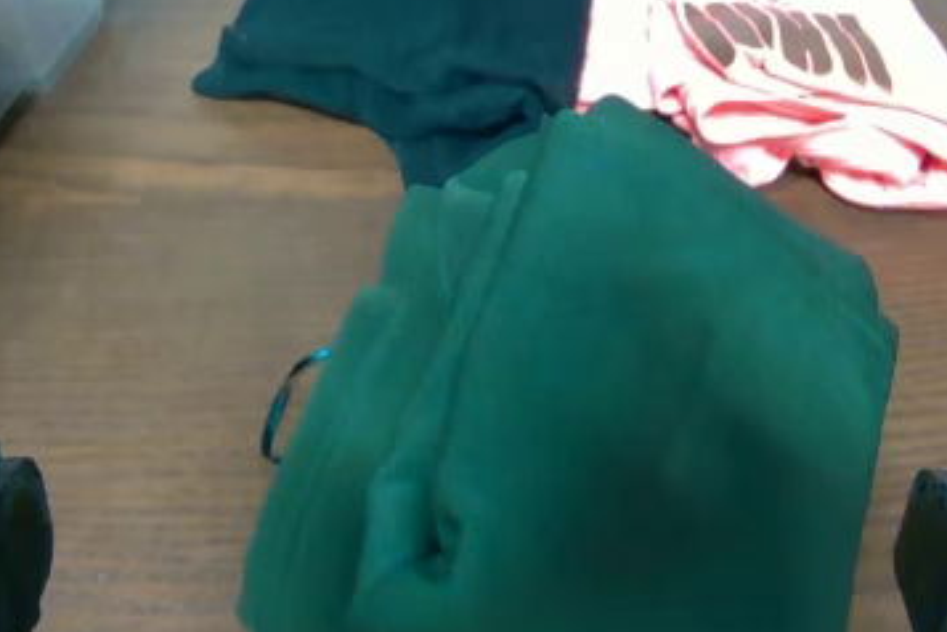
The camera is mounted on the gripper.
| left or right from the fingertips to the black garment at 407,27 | left |
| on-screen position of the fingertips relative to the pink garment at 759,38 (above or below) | below |
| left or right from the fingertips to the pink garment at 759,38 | right |
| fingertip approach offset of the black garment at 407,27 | 0.293 m |
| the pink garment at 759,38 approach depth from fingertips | 0.250 m |
